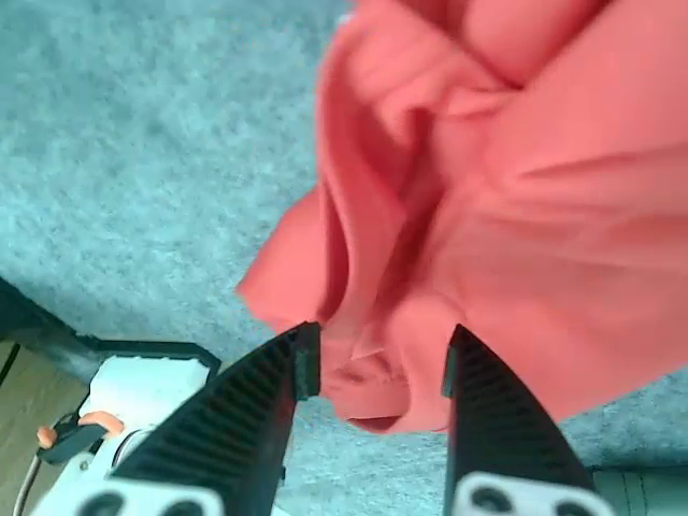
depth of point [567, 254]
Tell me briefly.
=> 15.2cm from the camera.
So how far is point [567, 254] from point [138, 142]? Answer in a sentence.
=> I get 14.5cm.
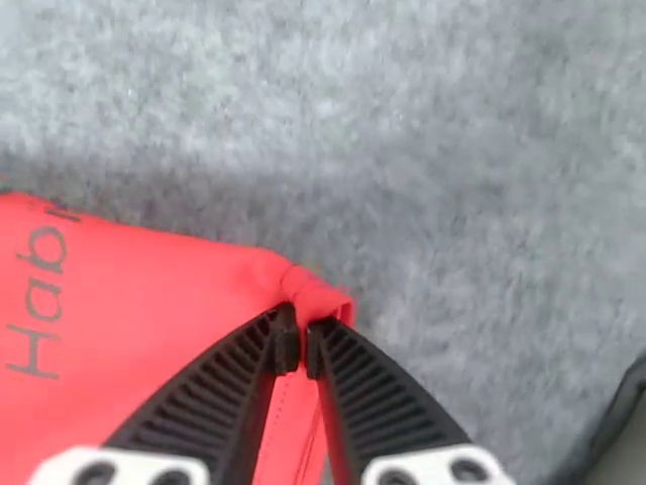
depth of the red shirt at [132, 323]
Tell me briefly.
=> 14.7cm from the camera.
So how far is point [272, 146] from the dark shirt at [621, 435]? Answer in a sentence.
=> I get 16.6cm.
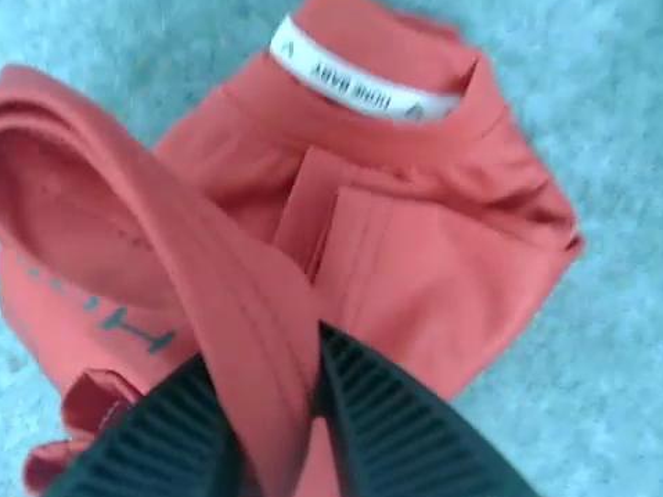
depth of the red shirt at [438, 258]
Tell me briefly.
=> 18.7cm from the camera.
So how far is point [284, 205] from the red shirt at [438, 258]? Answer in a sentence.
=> I get 5.0cm.
